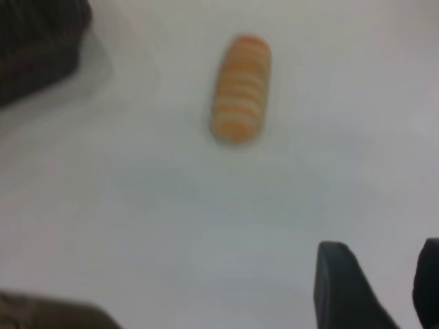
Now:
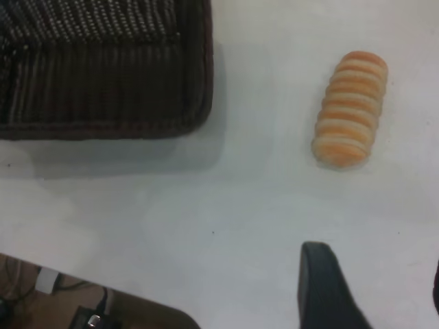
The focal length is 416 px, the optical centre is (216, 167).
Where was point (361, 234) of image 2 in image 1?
[258, 202]
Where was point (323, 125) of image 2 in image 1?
[219, 101]
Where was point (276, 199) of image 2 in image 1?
[179, 177]
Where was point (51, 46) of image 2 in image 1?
out of view
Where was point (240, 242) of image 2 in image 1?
[145, 220]
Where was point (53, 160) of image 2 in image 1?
out of view
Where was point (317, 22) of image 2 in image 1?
[209, 13]
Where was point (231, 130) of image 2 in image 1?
[131, 114]
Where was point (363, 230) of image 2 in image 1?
[261, 198]
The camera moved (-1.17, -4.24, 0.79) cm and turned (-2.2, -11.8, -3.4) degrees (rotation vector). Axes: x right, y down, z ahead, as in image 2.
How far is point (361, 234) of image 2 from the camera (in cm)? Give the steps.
In image 1: (258, 202)
Lens distortion: small
With the camera's turn undone = (258, 202) rotated by (2.2, 11.8, 3.4) degrees = (346, 192)
Disparity in y = 192 - 234 = -42 px
Pixels from centre = 192 - 167 = 25 px
Depth = (focal length * move down - pixels from centre * move ahead) / disparity = (416 * (-4.24) - 25 * 0.79) / (-42) = (-1763.84 - 19.75) / (-42) = -1783.59 / (-42) = 42.5 cm
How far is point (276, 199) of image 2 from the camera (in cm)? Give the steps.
In image 1: (179, 177)
Lens distortion: small
With the camera's turn undone = (179, 177) rotated by (2.2, 11.8, 3.4) degrees = (265, 161)
Disparity in y = 161 - 199 = -38 px
Pixels from centre = 161 - 167 = -6 px
Depth = (focal length * move down - pixels from centre * move ahead) / disparity = (416 * (-4.24) - (-6) * 0.79) / (-38) = (-1763.84 - (-4.74)) / (-38) = -1759.1 / (-38) = 46.3 cm
